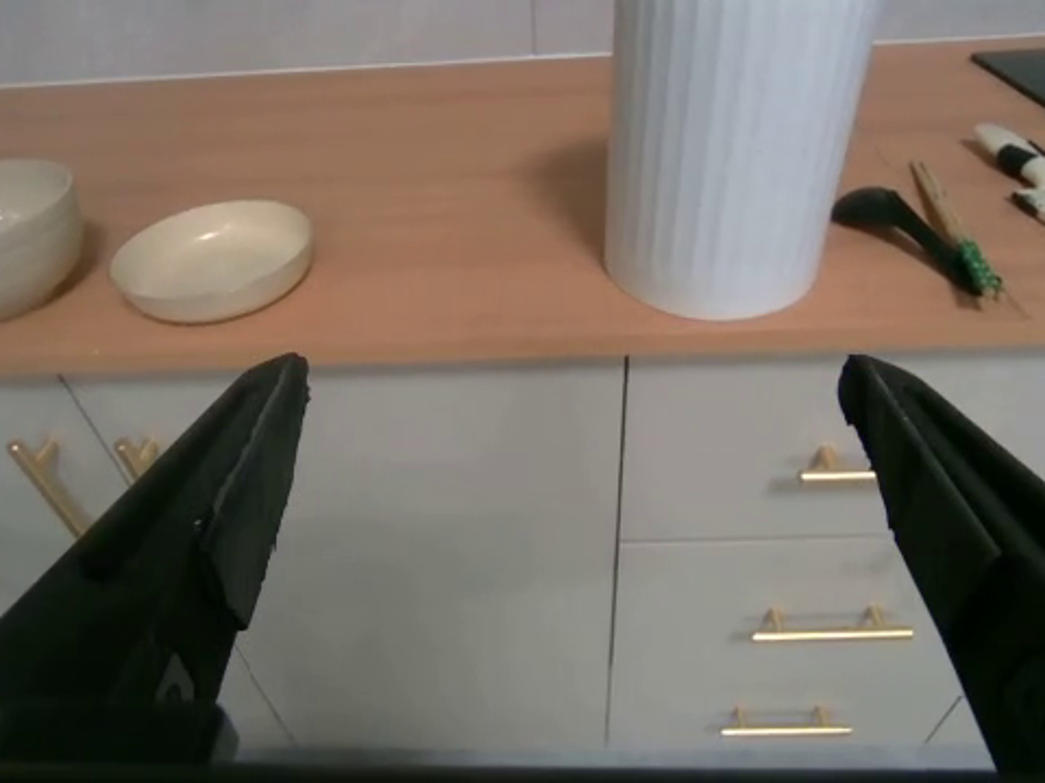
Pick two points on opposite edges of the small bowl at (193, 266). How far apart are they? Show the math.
Actual size ≈ 12.9 cm
Edges: (115, 282), (309, 243)
Size in pixels = √((309 - 115)² + (282 - 243)²) = 198 px
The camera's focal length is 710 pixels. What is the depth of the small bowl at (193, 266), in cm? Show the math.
Distance = focal length × actual size / size in pixels = 710 × 12.9 / 198 = 46.3 cm
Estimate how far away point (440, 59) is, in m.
0.89
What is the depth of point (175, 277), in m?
0.50
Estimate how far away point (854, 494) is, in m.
0.57
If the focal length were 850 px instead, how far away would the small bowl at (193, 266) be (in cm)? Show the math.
Distance = focal length × actual size / size in pixels = 850 × 12.9 / 198 = 55.4 cm
